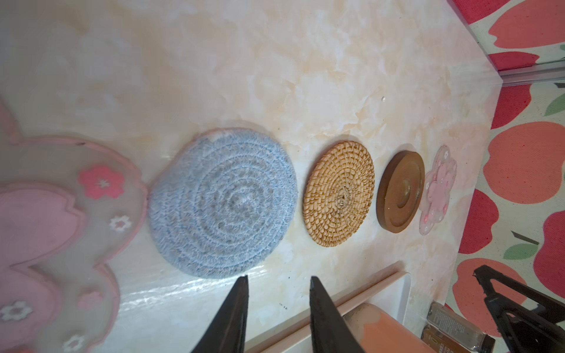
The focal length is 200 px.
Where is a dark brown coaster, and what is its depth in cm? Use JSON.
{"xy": [401, 186], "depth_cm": 27.4}
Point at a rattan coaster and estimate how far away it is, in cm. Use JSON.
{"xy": [340, 188], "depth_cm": 20.6}
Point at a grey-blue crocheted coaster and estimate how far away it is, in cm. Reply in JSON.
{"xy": [222, 197], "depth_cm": 13.8}
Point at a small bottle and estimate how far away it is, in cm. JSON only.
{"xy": [465, 334], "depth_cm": 42.2}
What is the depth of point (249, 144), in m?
0.144
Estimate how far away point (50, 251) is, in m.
0.098
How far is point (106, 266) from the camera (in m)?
0.112
